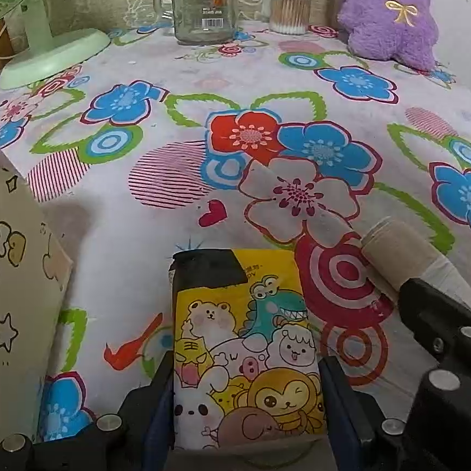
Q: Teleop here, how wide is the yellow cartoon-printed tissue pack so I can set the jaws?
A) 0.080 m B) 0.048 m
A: B
